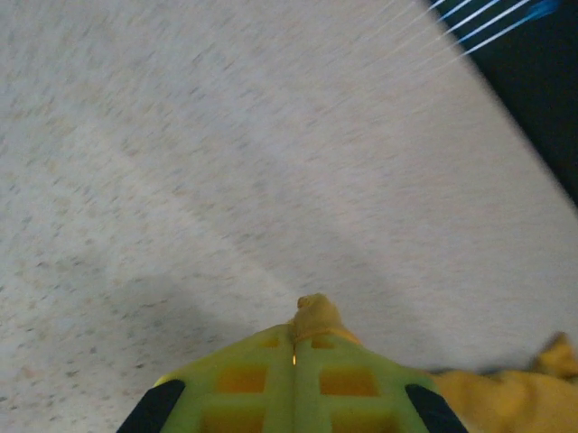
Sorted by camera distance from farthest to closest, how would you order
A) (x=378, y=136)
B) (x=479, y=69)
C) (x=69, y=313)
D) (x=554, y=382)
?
(x=479, y=69) → (x=554, y=382) → (x=378, y=136) → (x=69, y=313)

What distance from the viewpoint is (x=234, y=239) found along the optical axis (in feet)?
0.83

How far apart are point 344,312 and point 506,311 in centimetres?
24.3

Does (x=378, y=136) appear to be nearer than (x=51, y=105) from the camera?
No

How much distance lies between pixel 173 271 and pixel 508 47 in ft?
1.49

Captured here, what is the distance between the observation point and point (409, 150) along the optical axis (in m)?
0.36

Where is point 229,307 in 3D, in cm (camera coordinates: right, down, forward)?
(-4.1, 6.3, 24.4)

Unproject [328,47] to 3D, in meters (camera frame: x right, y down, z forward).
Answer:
(0.036, -0.156, 0.323)

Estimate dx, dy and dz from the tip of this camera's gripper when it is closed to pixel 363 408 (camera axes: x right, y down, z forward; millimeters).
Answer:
(11, -3, -36)

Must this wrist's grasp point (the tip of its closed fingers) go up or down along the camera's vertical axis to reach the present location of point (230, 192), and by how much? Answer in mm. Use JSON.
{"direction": "up", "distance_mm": 51}

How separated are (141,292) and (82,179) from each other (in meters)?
0.08

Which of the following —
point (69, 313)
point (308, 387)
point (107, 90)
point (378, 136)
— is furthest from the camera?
point (378, 136)

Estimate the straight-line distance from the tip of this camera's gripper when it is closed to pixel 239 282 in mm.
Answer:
162

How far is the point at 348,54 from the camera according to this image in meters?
0.34

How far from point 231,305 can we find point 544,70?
0.46 meters

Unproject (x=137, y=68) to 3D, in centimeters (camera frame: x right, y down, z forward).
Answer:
(-10.1, -9.9, 23.4)

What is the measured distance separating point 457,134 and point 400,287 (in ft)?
0.66

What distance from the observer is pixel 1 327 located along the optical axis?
0.594 ft

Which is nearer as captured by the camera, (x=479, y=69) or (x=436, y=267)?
(x=436, y=267)

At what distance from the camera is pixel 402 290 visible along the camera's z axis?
1.082ft

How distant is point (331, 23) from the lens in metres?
0.33

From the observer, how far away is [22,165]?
0.639 feet

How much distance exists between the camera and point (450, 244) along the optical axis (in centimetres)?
37.5

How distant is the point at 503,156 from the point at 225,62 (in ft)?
1.24

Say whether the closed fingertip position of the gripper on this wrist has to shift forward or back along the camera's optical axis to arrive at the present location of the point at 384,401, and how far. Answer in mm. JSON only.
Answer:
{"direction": "back", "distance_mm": 35}

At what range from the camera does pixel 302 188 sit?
0.944 feet
